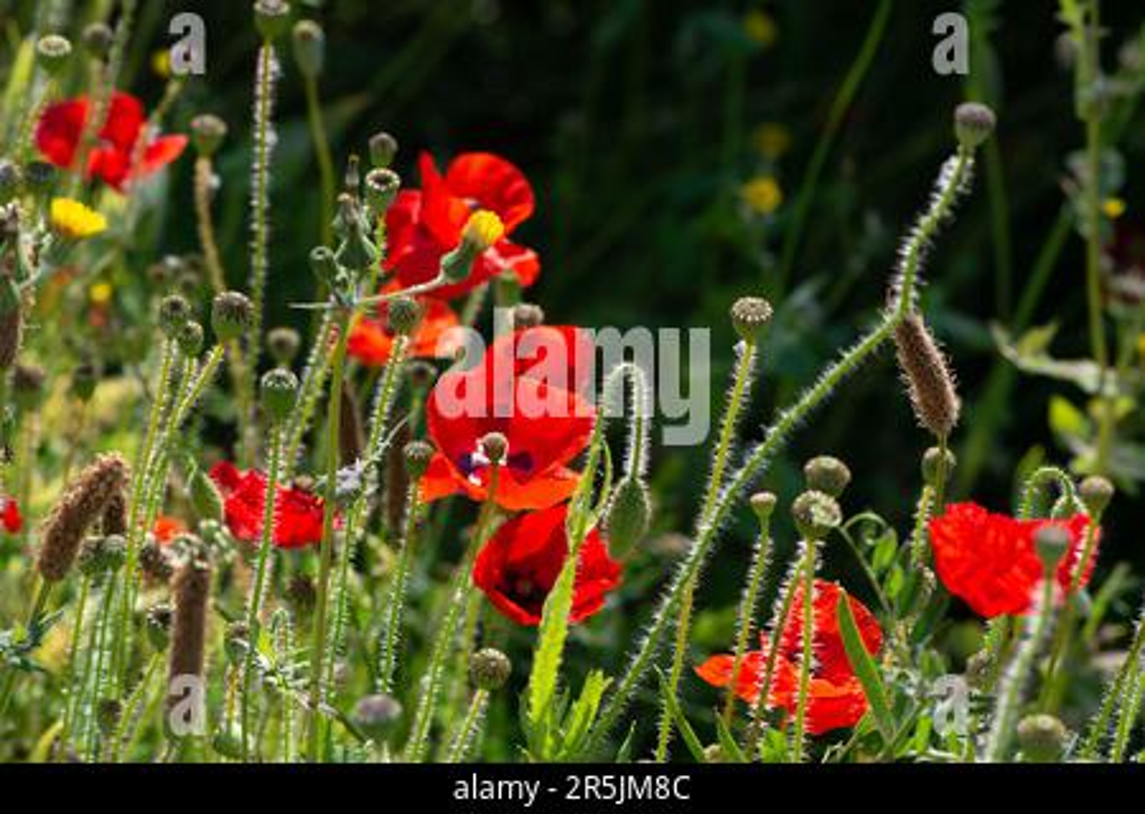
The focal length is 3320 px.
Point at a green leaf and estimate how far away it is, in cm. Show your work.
Position in the image: (866, 670)
Edges: (840, 593), (891, 741)
Apparent size = sqrt((891 - 840)^2 + (741 - 593)^2) = 157 px
Real size: about 4.2 cm
Depth = focal length * real size / apparent size = 3320 * 4.2 / 157 = 88.8 cm
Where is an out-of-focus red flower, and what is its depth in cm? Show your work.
Position in the image: (825, 670)
Edges: (713, 685), (881, 639)
Apparent size = sqrt((881 - 713)^2 + (685 - 639)^2) = 174 px
Real size: about 5.0 cm
Depth = focal length * real size / apparent size = 3320 * 5.0 / 174 = 95.4 cm
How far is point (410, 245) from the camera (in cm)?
105.6
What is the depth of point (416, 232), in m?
1.064
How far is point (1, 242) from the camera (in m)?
0.874
